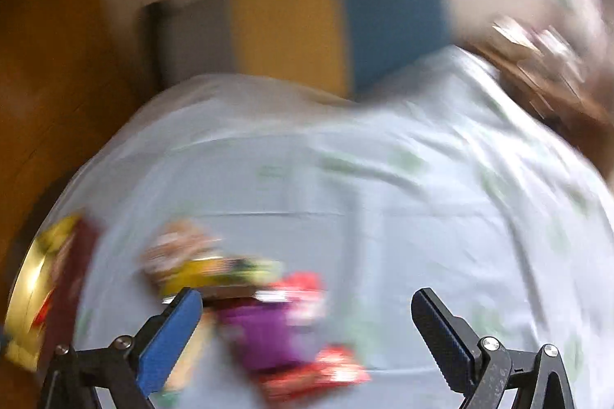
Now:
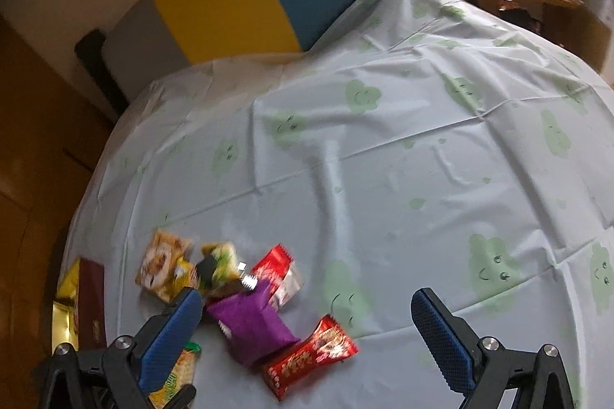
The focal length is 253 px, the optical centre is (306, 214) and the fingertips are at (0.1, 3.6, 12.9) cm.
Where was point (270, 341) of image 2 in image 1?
[280, 355]
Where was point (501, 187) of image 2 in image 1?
[506, 270]
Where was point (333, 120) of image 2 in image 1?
[377, 175]
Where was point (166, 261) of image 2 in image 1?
[178, 251]
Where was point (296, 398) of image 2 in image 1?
out of view
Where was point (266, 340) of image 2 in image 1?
[277, 353]
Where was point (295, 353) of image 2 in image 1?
[302, 371]
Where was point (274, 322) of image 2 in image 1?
[289, 339]
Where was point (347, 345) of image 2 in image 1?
[352, 374]
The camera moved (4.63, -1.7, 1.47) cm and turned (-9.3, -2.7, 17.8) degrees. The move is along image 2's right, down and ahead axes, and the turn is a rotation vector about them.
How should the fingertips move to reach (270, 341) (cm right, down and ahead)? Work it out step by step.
Match in image 1: (280, 355)
Lens distortion: too large to triangulate
Depth by eye ~ 17.6 cm
Right of the camera ~ -2.8 cm
Down from the camera ~ 9.8 cm
Offset = (right, down, depth) - fingertips = (-2.8, 9.8, 17.6) - (0.1, 3.6, 12.9) = (-2.9, 6.2, 4.7) cm
Would the fingertips close on that exact spot? no
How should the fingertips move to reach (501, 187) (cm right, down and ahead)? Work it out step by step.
Match in image 1: (506, 270)
Lens distortion: too large to triangulate
Depth by eye ~ 17.5 cm
Right of the camera ~ 17.4 cm
Down from the camera ~ -2.4 cm
Offset = (right, down, depth) - fingertips = (17.4, -2.4, 17.5) - (0.1, 3.6, 12.9) = (17.3, -6.0, 4.6) cm
Would the fingertips close on that exact spot? no
